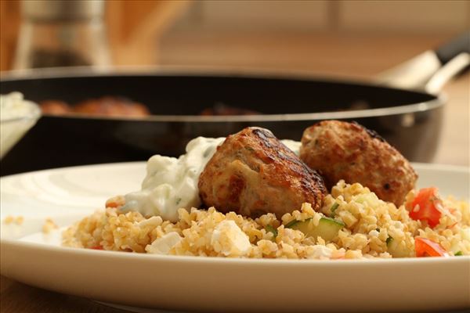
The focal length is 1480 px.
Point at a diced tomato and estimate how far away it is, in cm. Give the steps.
Position in the image: (427, 206)
Endpoints: (428, 188), (428, 224)
Span in the image = 224 − 188 = 36 px
True span ≈ 1.6 cm
Distance = focal length × true span / span in the image = 1480 × 1.6 / 36 = 65.8 cm
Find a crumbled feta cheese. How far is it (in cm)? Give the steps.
Position in the image: (230, 239)
Endpoints: (214, 229), (247, 252)
Span in the image = √((247 − 214)² + (252 − 229)²) = 40 px
True span ≈ 1.6 cm
Distance = focal length × true span / span in the image = 1480 × 1.6 / 40 = 59.2 cm
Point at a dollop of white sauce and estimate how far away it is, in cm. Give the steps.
Position in the image: (177, 179)
Endpoints: (122, 210), (298, 142)
Span in the image = √((298 − 122)² + (210 − 142)²) = 189 px
True span ≈ 8.1 cm
Distance = focal length × true span / span in the image = 1480 × 8.1 / 189 = 63.4 cm
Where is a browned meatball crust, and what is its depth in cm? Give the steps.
Position in the image: (258, 176)
Endpoints: (204, 170), (323, 185)
Span in the image = √((323 − 204)² + (185 − 170)²) = 120 px
True span ≈ 4.9 cm
Distance = focal length × true span / span in the image = 1480 × 4.9 / 120 = 60.4 cm
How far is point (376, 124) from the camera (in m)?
0.792
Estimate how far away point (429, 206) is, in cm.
64.7
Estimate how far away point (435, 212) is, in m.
0.641
